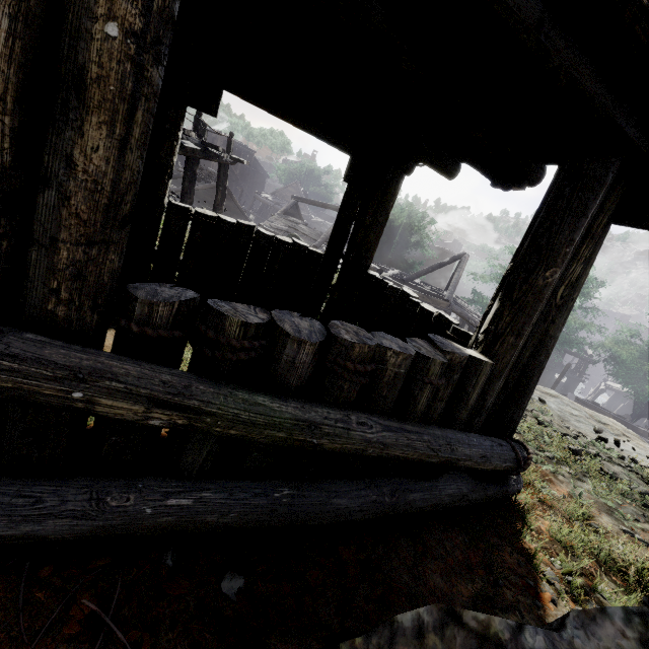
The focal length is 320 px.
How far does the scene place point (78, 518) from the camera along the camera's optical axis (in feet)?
4.17

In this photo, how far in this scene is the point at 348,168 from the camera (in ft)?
15.8

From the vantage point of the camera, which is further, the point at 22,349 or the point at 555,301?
the point at 555,301

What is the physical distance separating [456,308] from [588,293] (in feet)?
59.9

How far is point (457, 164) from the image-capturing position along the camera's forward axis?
381cm

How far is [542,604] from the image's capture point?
77.7 inches

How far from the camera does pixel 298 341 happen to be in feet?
4.84

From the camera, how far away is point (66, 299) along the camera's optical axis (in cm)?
115

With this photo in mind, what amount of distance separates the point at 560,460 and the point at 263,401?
4.17m

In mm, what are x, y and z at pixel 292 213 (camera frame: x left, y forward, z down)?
(2652, 26938, -9218)

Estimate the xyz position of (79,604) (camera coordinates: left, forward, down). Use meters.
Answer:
(0.93, 1.23, 1.06)

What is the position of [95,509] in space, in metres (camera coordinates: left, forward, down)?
(0.92, 1.30, 0.74)

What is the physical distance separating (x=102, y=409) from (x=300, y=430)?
2.55 ft

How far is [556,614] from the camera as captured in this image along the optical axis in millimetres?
1951

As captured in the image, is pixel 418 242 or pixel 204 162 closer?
pixel 418 242

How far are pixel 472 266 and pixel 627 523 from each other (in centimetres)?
7976

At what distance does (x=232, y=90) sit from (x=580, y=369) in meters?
41.9

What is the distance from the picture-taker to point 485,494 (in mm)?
2422

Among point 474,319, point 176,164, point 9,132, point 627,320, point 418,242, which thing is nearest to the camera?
point 9,132

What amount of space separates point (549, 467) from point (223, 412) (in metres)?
3.73

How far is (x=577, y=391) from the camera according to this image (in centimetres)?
5328

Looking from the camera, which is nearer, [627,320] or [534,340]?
[534,340]

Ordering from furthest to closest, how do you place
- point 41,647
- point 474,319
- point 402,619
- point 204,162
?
point 204,162 > point 474,319 > point 41,647 > point 402,619
